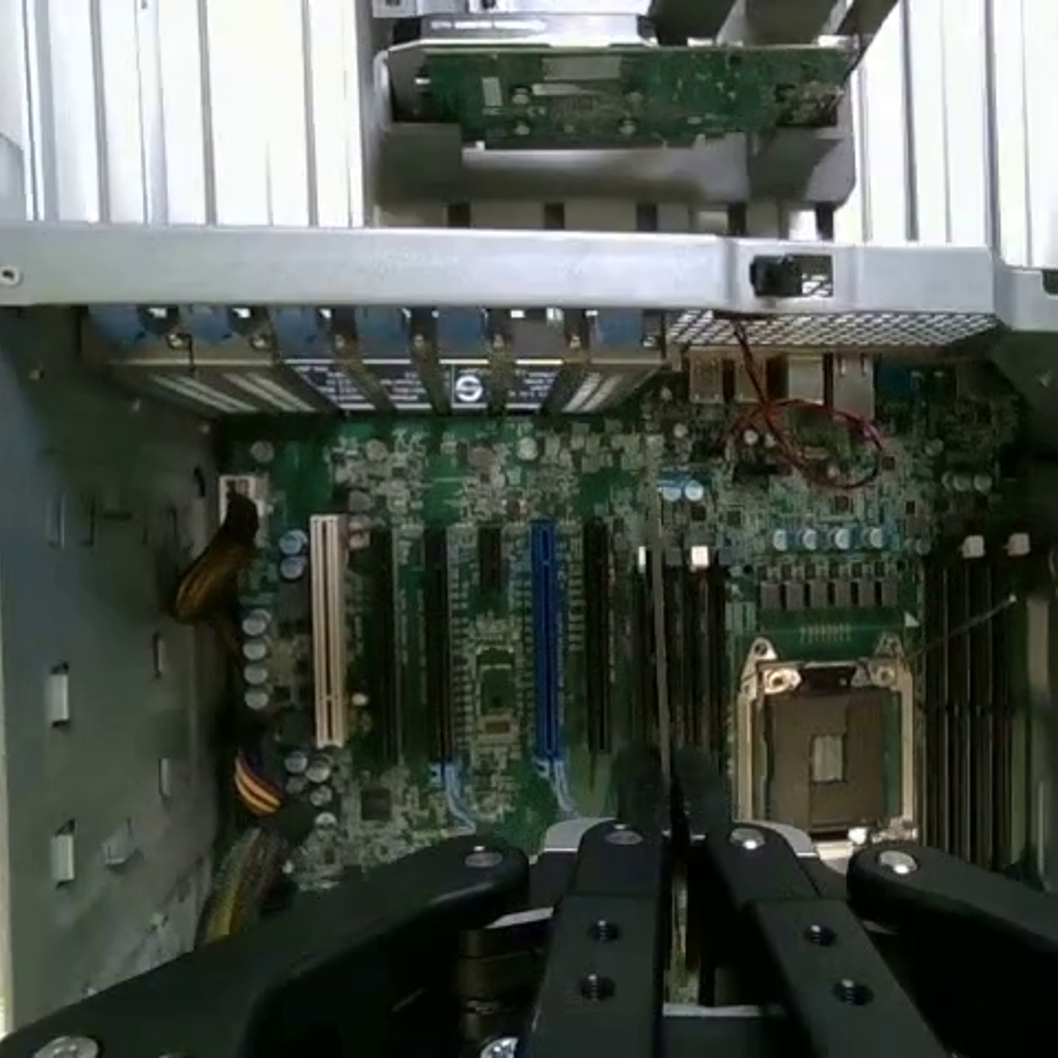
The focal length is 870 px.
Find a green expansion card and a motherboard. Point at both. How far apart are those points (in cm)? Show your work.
Green expansion card: pixel (514, 98), depth ≈ 30.7 cm
Motherboard: pixel (490, 600), depth ≈ 34.3 cm
Gap across the image ≈ 18.2 cm
Depth gap = 34.3 − 30.7 = 3.6 cm
Total distance = √(gap across the image² + depth gap²) = √(18.2² + 3.6²) = 18.6 cm
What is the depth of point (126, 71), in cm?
33.8
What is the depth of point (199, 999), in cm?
7.5
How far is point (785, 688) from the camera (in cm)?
35.5
